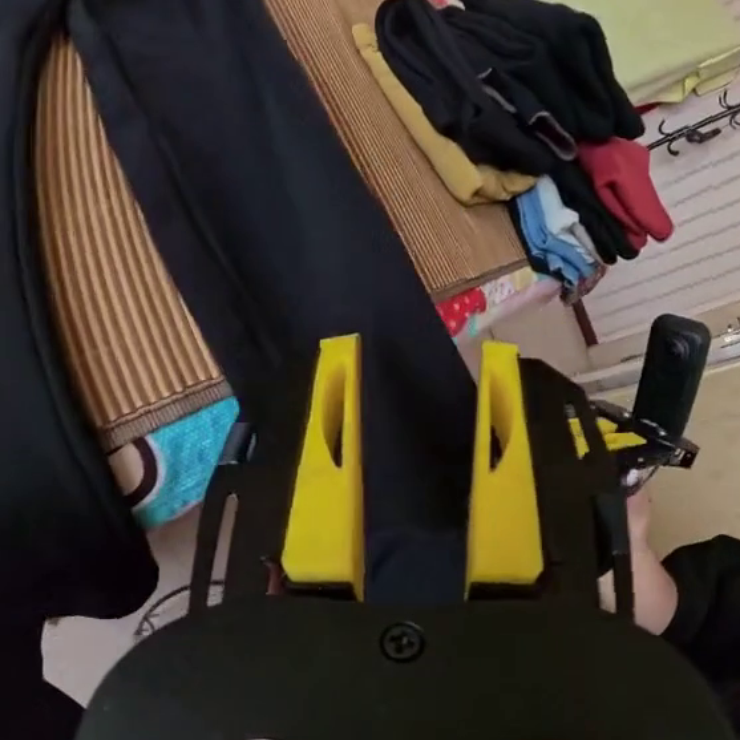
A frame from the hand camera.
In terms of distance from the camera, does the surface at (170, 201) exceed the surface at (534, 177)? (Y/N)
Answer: N
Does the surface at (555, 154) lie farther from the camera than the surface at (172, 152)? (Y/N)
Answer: Y
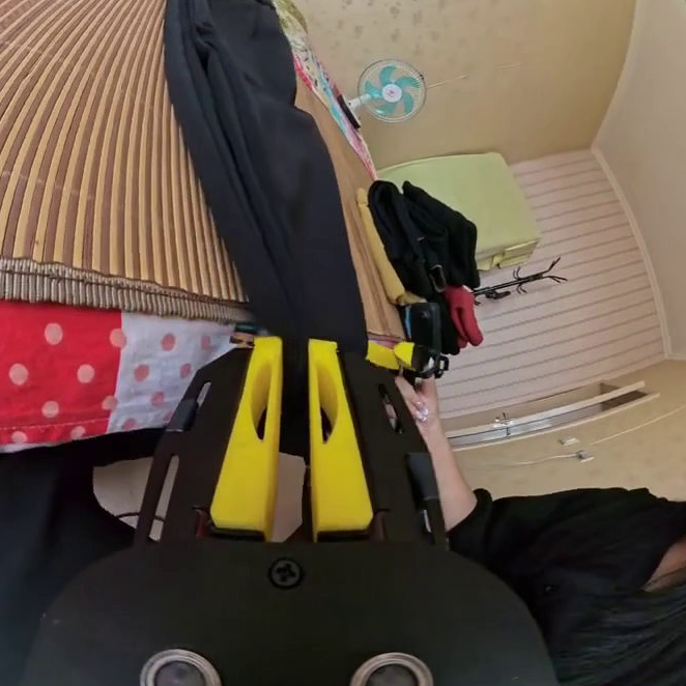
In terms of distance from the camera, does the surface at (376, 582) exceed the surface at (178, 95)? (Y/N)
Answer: N
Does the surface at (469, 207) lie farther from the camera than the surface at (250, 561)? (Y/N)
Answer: Y
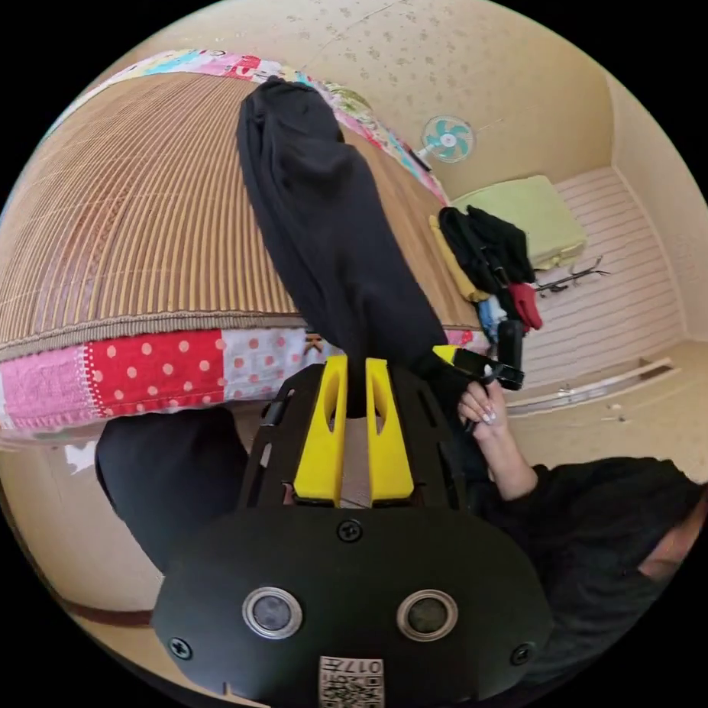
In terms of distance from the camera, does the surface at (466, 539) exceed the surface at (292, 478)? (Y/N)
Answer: N
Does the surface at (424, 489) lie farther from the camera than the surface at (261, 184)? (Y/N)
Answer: N
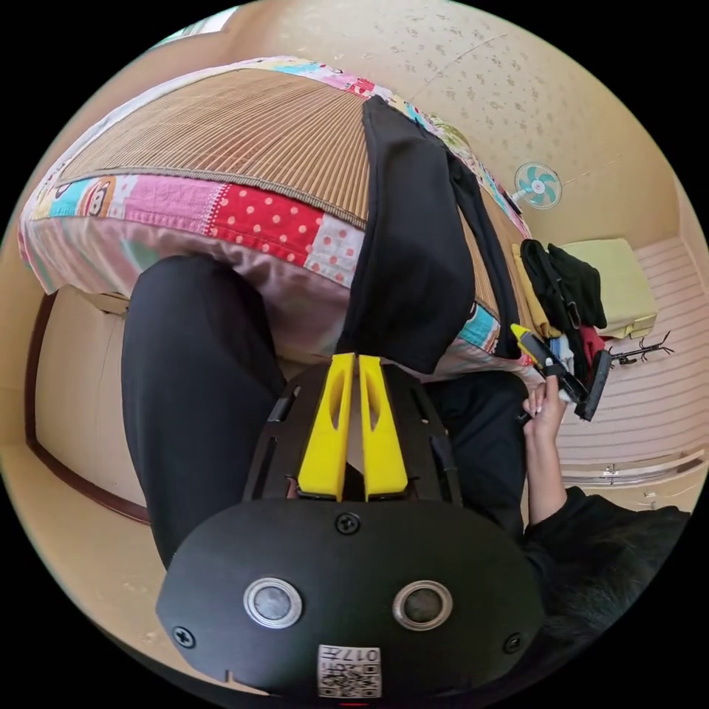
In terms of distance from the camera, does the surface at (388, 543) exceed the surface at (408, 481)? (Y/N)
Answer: N
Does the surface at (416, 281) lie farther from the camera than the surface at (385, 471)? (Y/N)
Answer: Y
